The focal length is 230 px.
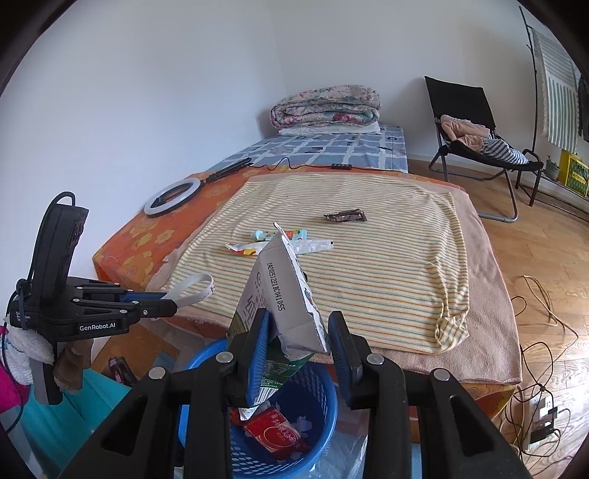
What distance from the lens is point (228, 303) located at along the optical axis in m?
0.33

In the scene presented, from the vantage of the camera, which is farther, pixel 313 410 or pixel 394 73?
pixel 394 73

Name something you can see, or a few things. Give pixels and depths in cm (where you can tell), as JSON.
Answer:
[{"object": "basket", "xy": [320, 391]}, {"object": "folded quilt", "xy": [324, 107], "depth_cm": 122.2}, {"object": "socket strip", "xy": [538, 409]}, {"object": "red packet", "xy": [272, 431], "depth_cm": 35.4}, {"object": "black chair", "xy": [461, 101], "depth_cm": 101.5}]

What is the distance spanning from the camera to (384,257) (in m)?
0.36

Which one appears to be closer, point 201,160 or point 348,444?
point 348,444

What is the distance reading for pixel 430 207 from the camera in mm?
447

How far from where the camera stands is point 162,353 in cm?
60.7

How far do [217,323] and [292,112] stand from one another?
57.16 inches

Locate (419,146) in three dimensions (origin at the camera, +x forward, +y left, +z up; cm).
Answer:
(155.3, -103.5, 93.0)

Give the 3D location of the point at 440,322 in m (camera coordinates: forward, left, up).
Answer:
(0.252, -0.194, -0.089)

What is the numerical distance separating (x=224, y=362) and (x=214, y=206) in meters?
0.64

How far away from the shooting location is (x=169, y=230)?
1.914ft

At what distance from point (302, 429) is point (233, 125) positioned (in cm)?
150.4

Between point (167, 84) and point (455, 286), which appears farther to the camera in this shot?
point (167, 84)

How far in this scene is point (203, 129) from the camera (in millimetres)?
1004

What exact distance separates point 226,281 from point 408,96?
1911 millimetres

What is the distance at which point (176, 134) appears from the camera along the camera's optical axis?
0.85m

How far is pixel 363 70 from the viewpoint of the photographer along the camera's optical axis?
4.318ft
